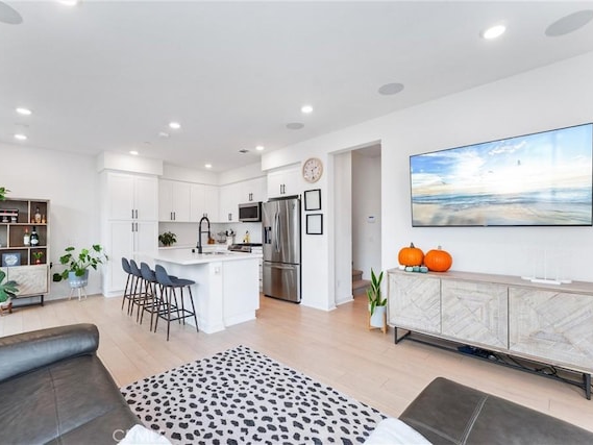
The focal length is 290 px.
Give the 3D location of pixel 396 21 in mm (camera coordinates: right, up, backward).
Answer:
(735, 1485, -2149)

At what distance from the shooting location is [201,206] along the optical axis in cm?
729

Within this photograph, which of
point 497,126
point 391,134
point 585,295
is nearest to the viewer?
point 585,295

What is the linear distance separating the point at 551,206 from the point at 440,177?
0.99 meters

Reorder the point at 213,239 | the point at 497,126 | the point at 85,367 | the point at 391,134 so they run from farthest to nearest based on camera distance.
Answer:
the point at 213,239, the point at 391,134, the point at 497,126, the point at 85,367

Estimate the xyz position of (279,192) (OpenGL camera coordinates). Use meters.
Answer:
(-0.33, 0.58, -5.54)

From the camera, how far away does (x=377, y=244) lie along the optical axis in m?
6.64

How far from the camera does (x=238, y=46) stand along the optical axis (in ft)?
7.74

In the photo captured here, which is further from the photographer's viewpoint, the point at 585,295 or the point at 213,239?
the point at 213,239

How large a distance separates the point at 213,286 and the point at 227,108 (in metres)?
2.29

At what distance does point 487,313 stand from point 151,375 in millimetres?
3132

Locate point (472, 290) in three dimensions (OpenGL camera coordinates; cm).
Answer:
(167, -65, -279)

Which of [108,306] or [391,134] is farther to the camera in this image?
[108,306]

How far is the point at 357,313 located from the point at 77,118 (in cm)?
494

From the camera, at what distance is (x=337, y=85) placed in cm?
310

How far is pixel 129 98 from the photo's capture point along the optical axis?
3250mm

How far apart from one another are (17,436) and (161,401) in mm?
1153

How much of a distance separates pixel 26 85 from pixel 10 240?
3510 millimetres

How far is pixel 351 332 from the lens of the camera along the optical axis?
3716mm

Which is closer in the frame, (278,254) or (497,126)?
(497,126)

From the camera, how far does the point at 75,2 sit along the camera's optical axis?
6.05 feet

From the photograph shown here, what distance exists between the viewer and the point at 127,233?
225 inches

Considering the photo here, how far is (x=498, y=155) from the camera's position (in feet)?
9.52
